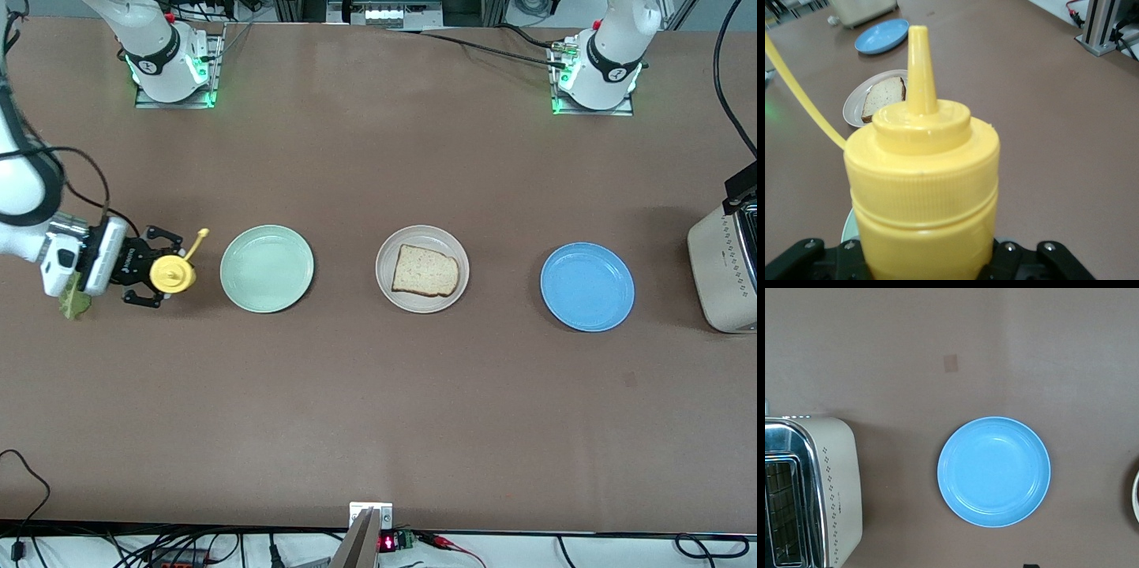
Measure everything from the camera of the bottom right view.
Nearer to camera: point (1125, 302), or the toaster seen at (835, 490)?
The toaster seen at (835, 490).
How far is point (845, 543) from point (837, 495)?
~8.1 cm.
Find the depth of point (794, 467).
~39.4 cm.
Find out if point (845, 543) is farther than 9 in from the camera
Yes.
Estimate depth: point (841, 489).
~46.2 cm.
